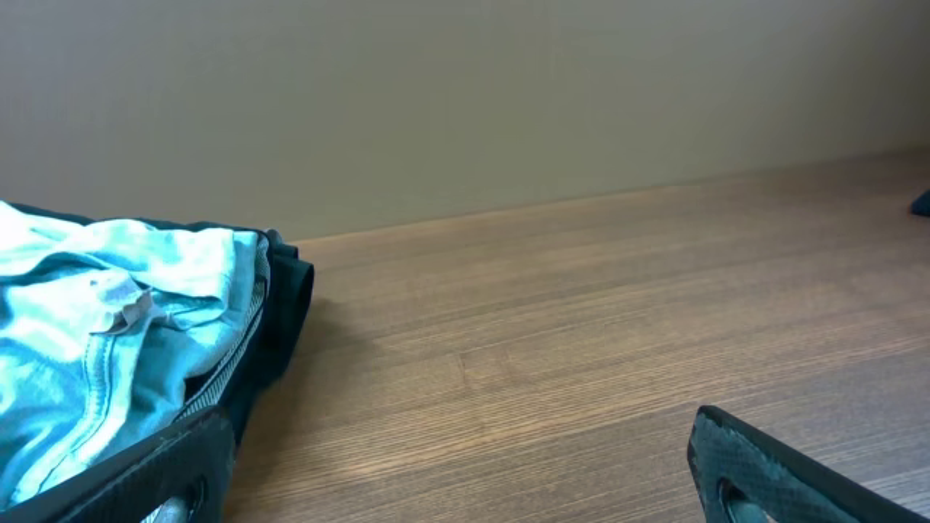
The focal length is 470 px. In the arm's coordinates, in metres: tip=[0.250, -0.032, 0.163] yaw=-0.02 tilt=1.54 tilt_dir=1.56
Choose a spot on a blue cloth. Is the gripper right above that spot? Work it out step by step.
Blue cloth: at (127, 292)
Going straight down, the gripper lands: below the picture
Offset right in the picture ≈ -0.167 m
Offset up in the picture ≈ 0.124 m
Picture right, in the arm's axes = (cos(yaw), sin(yaw)) = (cos(-0.02), sin(-0.02)) = (1.000, -0.020)
Picture up, in the arm's axes = (-sin(yaw), cos(yaw)) = (0.020, 1.000)
Move = offset right · picture right + offset up · picture up = -0.167 · (1.000, -0.020) + 0.124 · (0.020, 1.000) = (-0.165, 0.127) m
Target = tip + move = (0.250, -0.032) + (-0.165, 0.127) = (0.085, 0.095) m
Length of the move = √((-0.165)² + 0.127²) = 0.208 m
Lined up (within 0.02 m)? 0.208 ≥ 0.02, so no
